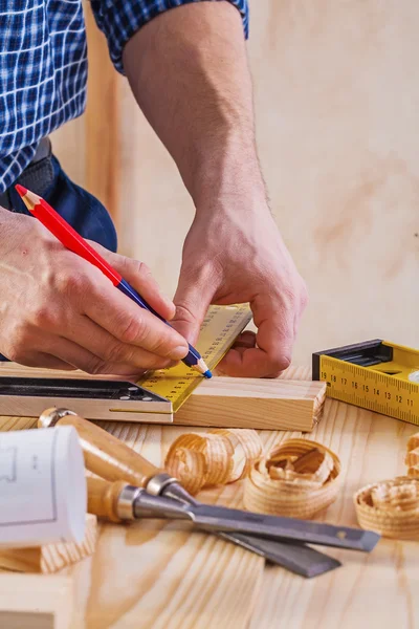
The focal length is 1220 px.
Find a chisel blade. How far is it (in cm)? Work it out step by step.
Position in the image: (252, 523)
Edge pixels: (133, 504), (376, 542)
Size in pixels = √((376 - 133)² + (542 - 504)²) = 246 px
Actual size ≈ 12.5 cm
Depth = focal length · actual size / size in pixels = 1220 · 12.5 / 246 = 62.0 cm
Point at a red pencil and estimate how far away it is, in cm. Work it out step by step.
Position in the image: (95, 260)
Edge pixels: (16, 187), (211, 373)
Size in pixels = √((211 - 16)² + (373 - 187)²) = 269 px
Actual size ≈ 17.5 cm
Depth = focal length · actual size / size in pixels = 1220 · 17.5 / 269 = 79.4 cm
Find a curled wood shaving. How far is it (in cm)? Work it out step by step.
Position in the image: (213, 457)
Edge pixels: (166, 469), (261, 445)
Size in pixels = √((261 - 166)² + (469 - 445)²) = 98 px
Actual size ≈ 5.6 cm
Depth = focal length · actual size / size in pixels = 1220 · 5.6 / 98 = 69.7 cm
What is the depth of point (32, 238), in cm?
80.8
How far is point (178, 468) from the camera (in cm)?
69.0
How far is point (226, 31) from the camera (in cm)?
110.3
